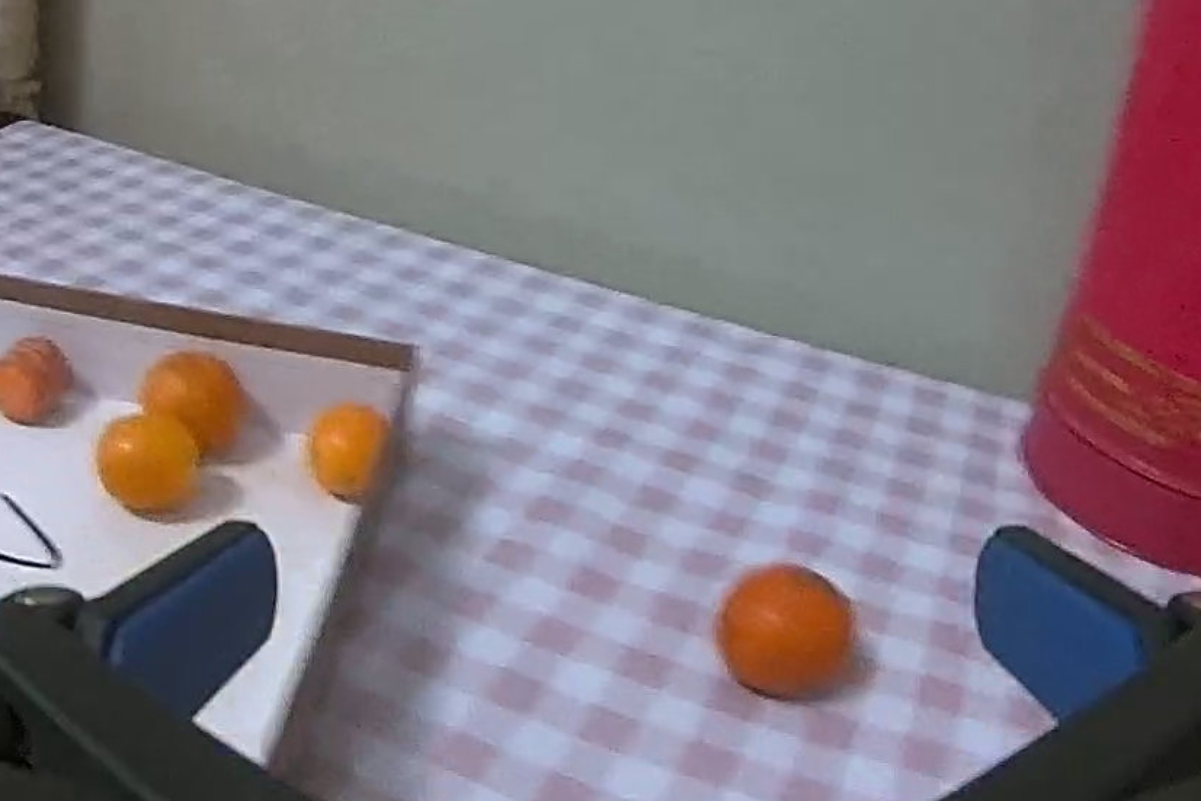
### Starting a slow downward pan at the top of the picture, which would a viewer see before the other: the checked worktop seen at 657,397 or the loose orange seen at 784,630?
the checked worktop

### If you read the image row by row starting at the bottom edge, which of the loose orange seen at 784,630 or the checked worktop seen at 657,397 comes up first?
the loose orange

